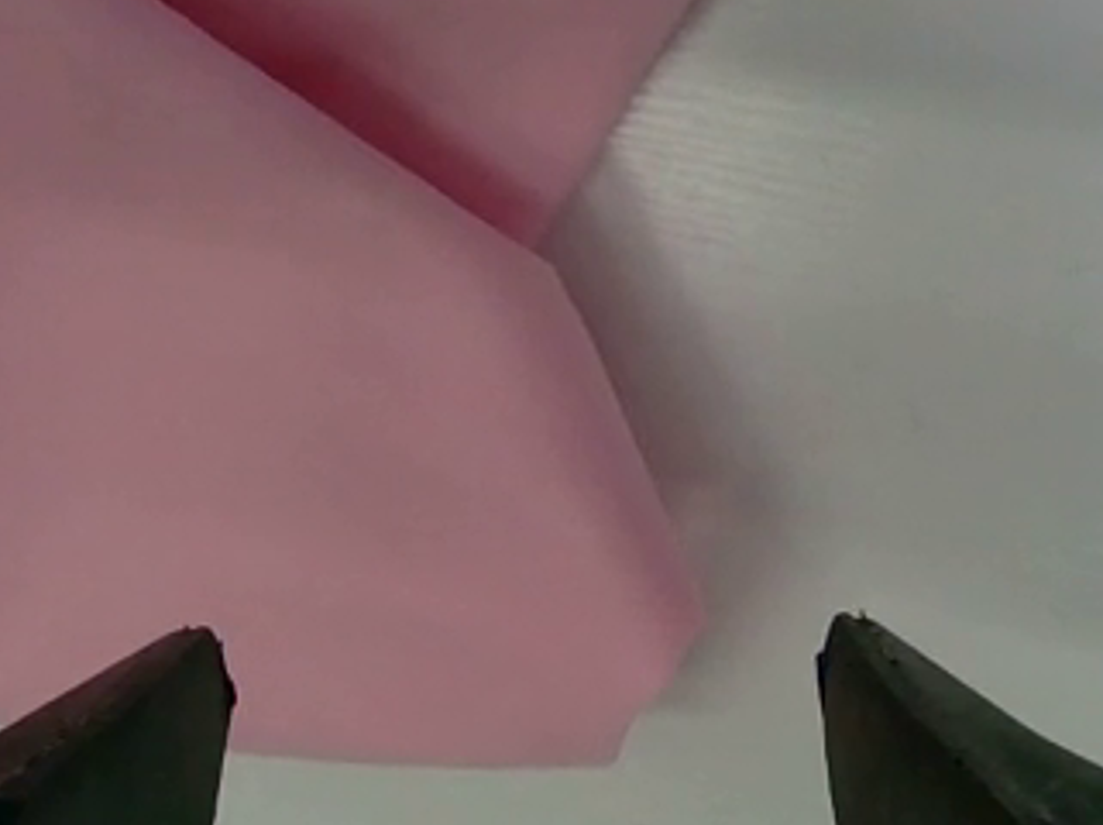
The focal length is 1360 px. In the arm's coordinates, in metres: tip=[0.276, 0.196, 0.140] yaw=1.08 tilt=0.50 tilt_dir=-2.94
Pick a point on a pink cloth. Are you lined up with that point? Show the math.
Pink cloth: pixel (156, 18)
Spot straight below the gripper: (746, 301)
Error right in the picture ≈ -0.081 m
Error up in the picture ≈ 0.053 m
Picture right, in the arm's axes = (cos(yaw), sin(yaw)) = (cos(1.08), sin(1.08)) = (0.471, 0.882)
Picture up, in the arm's axes = (-sin(yaw), cos(yaw)) = (-0.882, 0.471)
Move = error right · picture right + error up · picture up = -0.081 · (0.471, 0.882) + 0.053 · (-0.882, 0.471) = (-0.085, -0.046) m
Target = tip + move = (0.276, 0.196) + (-0.085, -0.046) = (0.191, 0.150) m
Distance to move = √((-0.085)² + (-0.046)²) = 0.097 m
Lined up (within 0.02 m)? 0.097 ≥ 0.02, so no
